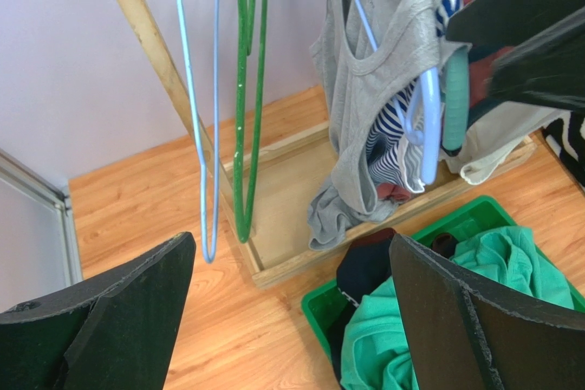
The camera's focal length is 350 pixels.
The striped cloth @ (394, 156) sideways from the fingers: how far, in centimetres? Right: 9.7 cm
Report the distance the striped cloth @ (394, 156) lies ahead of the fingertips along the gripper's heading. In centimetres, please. 17.1 cm
